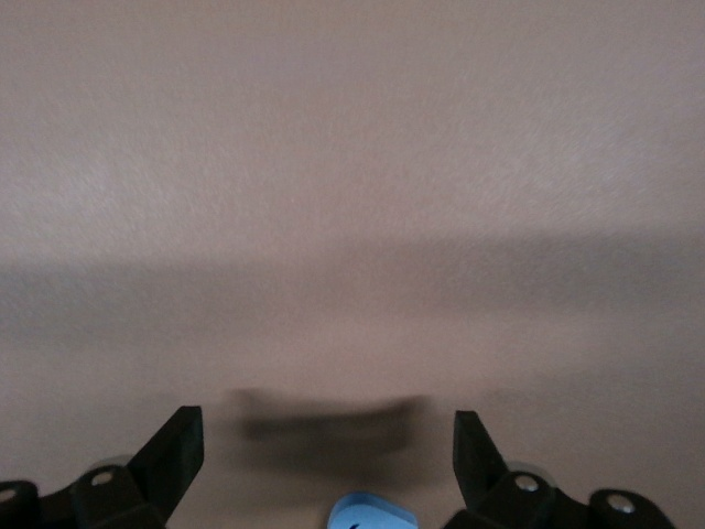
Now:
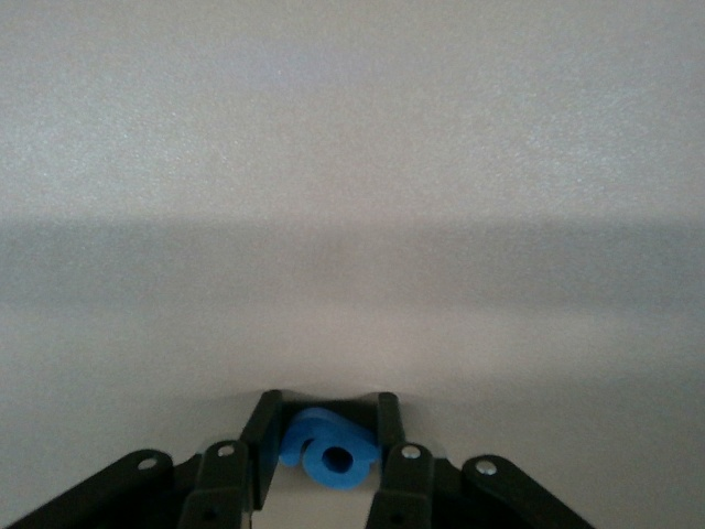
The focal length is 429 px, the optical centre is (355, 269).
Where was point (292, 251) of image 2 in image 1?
[310, 353]
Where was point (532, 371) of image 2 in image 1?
[533, 446]
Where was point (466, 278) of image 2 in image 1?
[467, 367]
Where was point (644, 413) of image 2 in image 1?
[637, 478]
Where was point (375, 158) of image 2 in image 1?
[380, 267]
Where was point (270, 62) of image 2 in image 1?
[283, 190]
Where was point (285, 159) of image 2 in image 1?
[300, 272]
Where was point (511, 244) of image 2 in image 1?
[505, 334]
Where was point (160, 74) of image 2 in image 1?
[186, 205]
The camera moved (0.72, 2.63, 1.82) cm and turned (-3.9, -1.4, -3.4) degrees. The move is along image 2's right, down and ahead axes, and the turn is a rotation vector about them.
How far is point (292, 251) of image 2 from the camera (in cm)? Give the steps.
Same point in image 1: (310, 353)
Lens distortion: small
Corrected for the turn = (310, 353) rotated by (3.9, 1.4, 3.4) degrees = (317, 320)
Shift in y = 320 - 251 = 69 px
Pixels from centre = 320 - 269 = 51 px
Depth = (focal length * move down - pixels from centre * move ahead) / shift = (429 * 2.63 - 51 * 1.82) / 69 = (1128.27 - 92.82) / 69 = 1035.45 / 69 = 15.0 cm
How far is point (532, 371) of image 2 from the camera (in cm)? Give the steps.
Same point in image 1: (533, 446)
Lens distortion: small
Corrected for the turn = (533, 446) rotated by (3.9, 1.4, 3.4) degrees = (531, 425)
Shift in y = 425 - 371 = 54 px
Pixels from centre = 425 - 269 = 156 px
Depth = (focal length * move down - pixels from centre * move ahead) / shift = (429 * 2.63 - 156 * 1.82) / 54 = (1128.27 - 283.92) / 54 = 844.35 / 54 = 15.6 cm
